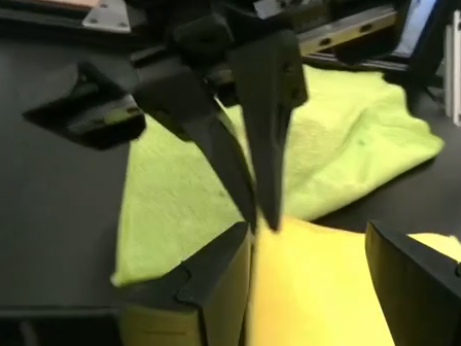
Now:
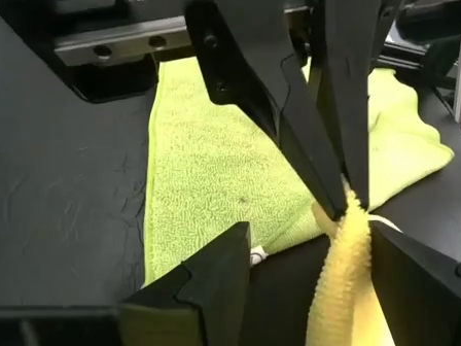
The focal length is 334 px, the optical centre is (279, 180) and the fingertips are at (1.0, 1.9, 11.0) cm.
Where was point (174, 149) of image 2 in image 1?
[155, 152]
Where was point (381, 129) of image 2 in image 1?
[366, 124]
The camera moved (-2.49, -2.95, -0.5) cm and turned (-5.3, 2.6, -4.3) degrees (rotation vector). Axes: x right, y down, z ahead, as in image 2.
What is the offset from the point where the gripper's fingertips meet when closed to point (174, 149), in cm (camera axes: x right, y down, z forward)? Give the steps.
Same point in image 1: (155, 152)
Lens distortion: small
Corrected for the turn = (155, 152) rotated by (5.3, -2.6, 4.3) degrees = (139, 110)
Parallax in y = 110 - 149 = -39 px
Pixels from centre = 110 - 180 = -70 px
Depth = (focal length * move down - pixels from centre * move ahead) / parallax = (334 * (-2.95) - (-70) * (-0.5)) / (-39) = (-985.3 - 35) / (-39) = -1020.3 / (-39) = 26.2 cm
Right of the camera = (x - centre x) * depth / focal length = (174 - 279) * 26.2 / 334 = -8.2 cm
Down from the camera = (y - centre y) * depth / focal length = (149 - 180) * 26.2 / 334 = -2.4 cm
From the fingertips = (right, down, depth) - fingertips = (-8.2, -2.4, 26.2) - (1.0, 1.9, 11.0) = (-9.2, -4.3, 15.2) cm
Between the fingers? no
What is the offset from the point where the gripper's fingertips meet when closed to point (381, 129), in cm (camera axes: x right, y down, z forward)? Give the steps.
Same point in image 1: (366, 124)
Lens distortion: small
Corrected for the turn = (366, 124) rotated by (5.3, -2.6, 4.3) degrees = (357, 99)
Parallax in y = 99 - 129 = -30 px
Pixels from centre = 99 - 180 = -81 px
Depth = (focal length * move down - pixels from centre * move ahead) / parallax = (334 * (-2.95) - (-81) * (-0.5)) / (-30) = (-985.3 - 40.5) / (-30) = -1025.8 / (-30) = 34.2 cm
Right of the camera = (x - centre x) * depth / focal length = (381 - 279) * 34.2 / 334 = 10.4 cm
Down from the camera = (y - centre y) * depth / focal length = (129 - 180) * 34.2 / 334 = -5.2 cm
From the fingertips = (right, down, depth) - fingertips = (10.4, -5.2, 34.2) - (1.0, 1.9, 11.0) = (9.4, -7.1, 23.2) cm
Between the fingers? no
